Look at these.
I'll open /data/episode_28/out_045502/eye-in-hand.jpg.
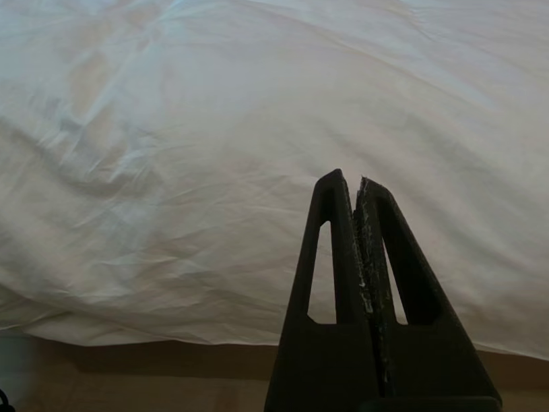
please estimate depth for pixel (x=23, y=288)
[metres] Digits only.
0.433
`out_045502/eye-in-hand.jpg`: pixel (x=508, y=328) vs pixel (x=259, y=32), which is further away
pixel (x=259, y=32)
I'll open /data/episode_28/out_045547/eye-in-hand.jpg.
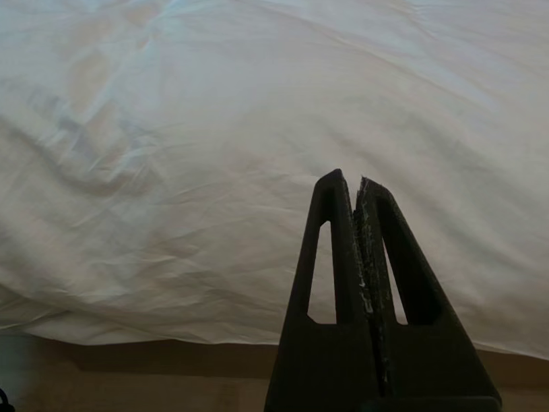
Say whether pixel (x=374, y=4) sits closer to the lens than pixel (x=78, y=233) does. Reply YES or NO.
NO.
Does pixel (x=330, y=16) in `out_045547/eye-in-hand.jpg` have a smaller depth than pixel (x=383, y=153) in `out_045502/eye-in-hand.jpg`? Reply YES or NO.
NO.
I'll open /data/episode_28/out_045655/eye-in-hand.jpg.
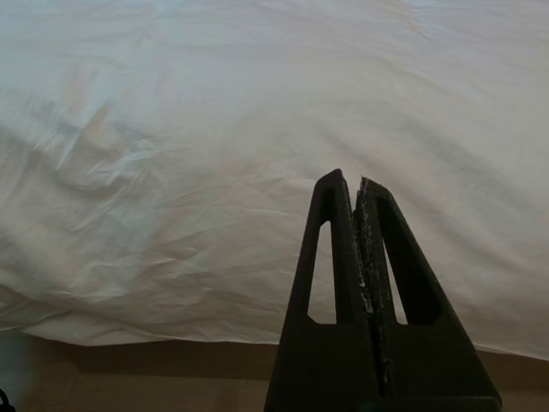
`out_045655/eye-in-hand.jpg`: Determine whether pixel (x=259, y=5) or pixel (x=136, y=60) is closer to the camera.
pixel (x=136, y=60)
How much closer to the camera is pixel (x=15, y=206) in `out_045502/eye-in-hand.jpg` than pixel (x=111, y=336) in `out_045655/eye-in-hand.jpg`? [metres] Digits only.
0.130
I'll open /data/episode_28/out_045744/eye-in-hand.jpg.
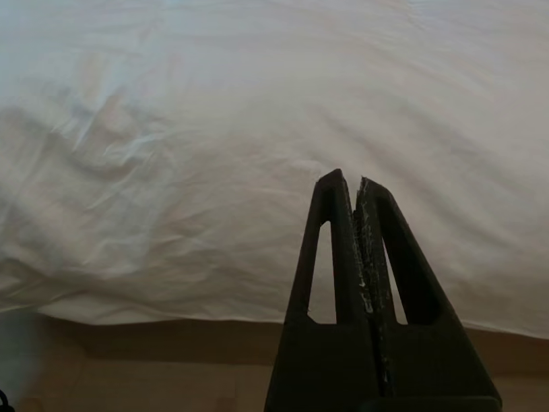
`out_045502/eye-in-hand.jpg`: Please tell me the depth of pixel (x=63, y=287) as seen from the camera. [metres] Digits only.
0.424
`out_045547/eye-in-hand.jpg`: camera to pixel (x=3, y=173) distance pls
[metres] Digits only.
0.405
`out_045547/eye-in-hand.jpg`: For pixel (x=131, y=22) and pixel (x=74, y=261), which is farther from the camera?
pixel (x=131, y=22)
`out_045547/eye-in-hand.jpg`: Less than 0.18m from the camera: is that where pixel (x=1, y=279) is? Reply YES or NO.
NO.
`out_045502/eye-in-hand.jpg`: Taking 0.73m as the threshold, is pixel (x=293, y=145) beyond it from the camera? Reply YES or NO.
NO.
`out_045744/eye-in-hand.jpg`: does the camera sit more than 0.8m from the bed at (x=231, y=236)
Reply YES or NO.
NO.
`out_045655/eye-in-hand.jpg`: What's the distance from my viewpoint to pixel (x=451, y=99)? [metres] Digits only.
0.390
